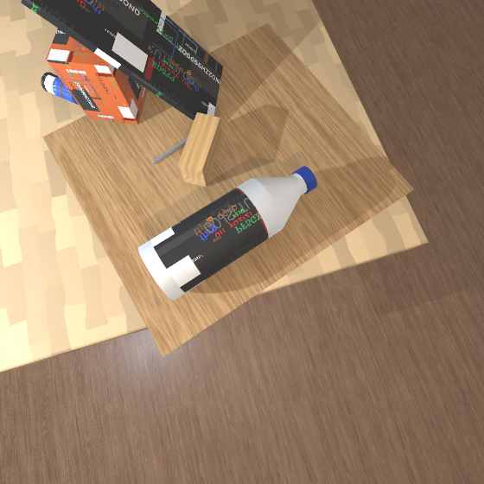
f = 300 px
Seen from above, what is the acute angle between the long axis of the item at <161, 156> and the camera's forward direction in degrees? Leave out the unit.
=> 50
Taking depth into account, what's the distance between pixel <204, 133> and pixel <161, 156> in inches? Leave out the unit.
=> 2.9
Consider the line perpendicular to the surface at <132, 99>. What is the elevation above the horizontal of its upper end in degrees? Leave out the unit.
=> 0
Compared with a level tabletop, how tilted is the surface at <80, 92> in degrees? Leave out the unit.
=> 90
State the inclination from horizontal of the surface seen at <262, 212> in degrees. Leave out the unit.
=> 24
